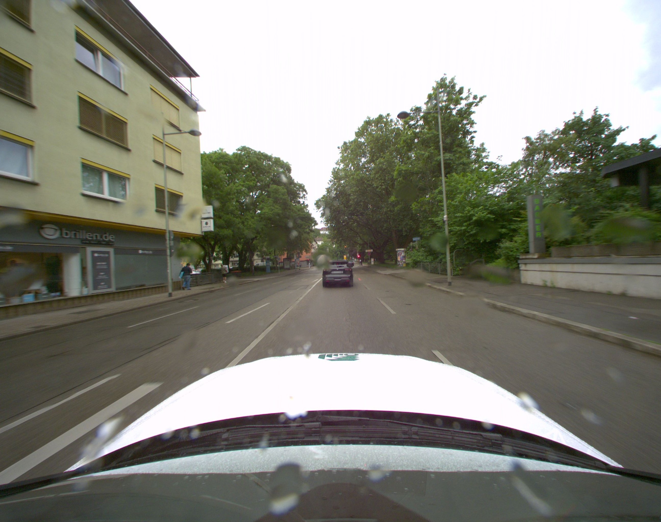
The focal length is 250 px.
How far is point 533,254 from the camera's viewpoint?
1055cm

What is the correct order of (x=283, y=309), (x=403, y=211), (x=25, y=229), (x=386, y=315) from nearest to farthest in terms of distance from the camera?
1. (x=386, y=315)
2. (x=283, y=309)
3. (x=25, y=229)
4. (x=403, y=211)

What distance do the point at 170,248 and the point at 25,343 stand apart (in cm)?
797

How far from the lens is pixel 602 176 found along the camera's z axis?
8697 mm

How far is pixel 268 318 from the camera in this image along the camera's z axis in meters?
6.68

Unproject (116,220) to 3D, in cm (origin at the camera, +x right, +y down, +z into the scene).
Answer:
(-1060, -186, 1197)

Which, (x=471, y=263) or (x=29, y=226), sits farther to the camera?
(x=471, y=263)

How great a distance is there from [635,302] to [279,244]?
58.6 meters

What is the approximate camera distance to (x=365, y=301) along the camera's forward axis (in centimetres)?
923

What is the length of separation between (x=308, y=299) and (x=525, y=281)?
31.6 ft

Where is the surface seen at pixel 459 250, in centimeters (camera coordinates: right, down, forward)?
(894, -65, 1781)

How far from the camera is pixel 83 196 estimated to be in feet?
35.0

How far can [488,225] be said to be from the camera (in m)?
15.8

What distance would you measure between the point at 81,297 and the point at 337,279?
39.2 ft

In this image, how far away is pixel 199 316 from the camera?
7.50 metres

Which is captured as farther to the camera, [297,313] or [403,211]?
[403,211]

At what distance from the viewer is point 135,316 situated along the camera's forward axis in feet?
27.9

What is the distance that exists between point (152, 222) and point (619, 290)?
20251 mm

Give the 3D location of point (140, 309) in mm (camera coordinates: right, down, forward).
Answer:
(-8195, 2068, 10395)

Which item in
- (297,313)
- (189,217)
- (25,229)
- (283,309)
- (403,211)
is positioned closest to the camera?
(297,313)

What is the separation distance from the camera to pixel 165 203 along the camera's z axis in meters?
13.3

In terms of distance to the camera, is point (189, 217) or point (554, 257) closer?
point (554, 257)

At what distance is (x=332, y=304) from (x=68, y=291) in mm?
12006
